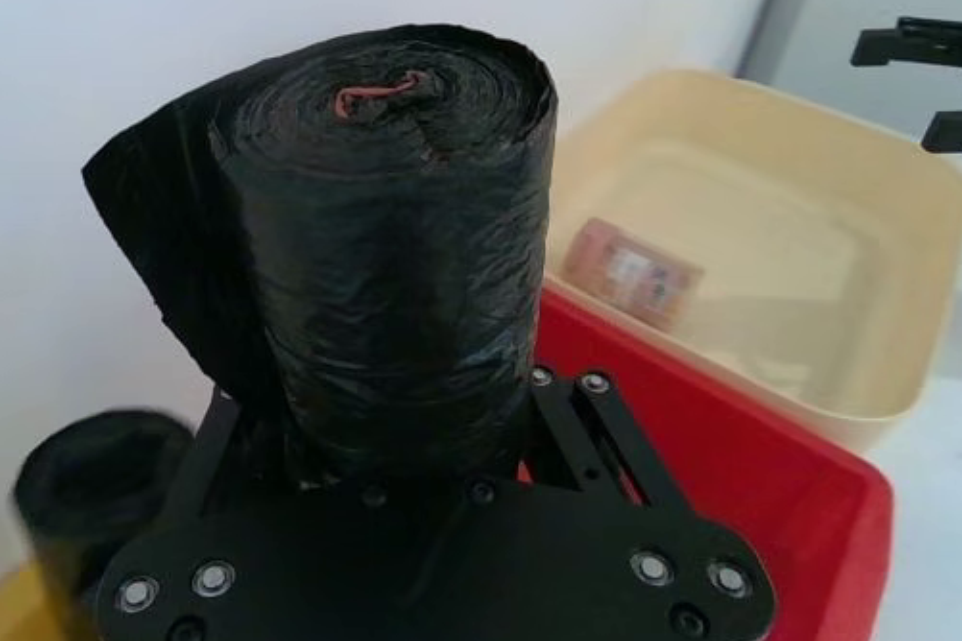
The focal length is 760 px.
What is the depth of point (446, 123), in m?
0.097
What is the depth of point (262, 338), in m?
0.125
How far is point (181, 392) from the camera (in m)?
0.288
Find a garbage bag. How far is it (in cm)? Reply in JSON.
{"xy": [331, 213], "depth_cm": 9.0}
